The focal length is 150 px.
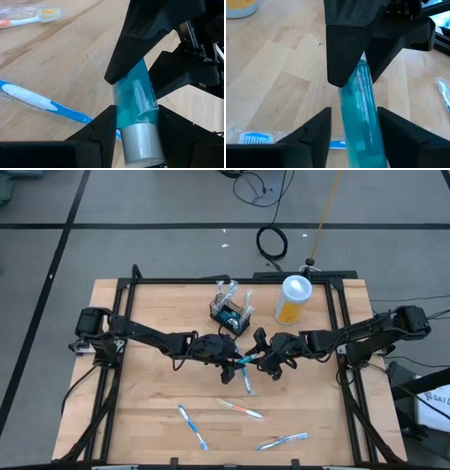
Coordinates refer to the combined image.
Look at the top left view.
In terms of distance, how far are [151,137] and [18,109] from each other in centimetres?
15.2

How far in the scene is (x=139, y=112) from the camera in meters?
0.091

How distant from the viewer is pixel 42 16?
8.45 inches

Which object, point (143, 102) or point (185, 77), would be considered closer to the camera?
point (143, 102)

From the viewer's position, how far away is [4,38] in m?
0.187

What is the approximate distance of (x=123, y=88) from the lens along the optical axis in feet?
0.338

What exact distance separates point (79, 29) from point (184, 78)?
0.626ft

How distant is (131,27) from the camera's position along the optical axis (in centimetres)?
11.2

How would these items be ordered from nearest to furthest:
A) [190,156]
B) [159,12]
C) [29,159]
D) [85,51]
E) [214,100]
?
[29,159], [190,156], [159,12], [85,51], [214,100]

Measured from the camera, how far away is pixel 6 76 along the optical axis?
175 mm

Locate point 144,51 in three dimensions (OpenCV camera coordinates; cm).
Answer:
(2.2, -2.3, 10.3)

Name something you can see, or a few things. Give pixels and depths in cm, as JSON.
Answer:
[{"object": "silver cap", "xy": [143, 142], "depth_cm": 8.4}]

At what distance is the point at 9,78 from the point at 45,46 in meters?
0.063

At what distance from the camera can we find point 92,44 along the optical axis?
0.845ft

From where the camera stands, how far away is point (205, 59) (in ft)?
0.457

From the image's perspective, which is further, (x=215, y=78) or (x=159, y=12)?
(x=215, y=78)

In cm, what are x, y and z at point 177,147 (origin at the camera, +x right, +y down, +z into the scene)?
(3.1, 3.0, 6.9)

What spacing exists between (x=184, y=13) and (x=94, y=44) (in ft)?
0.611
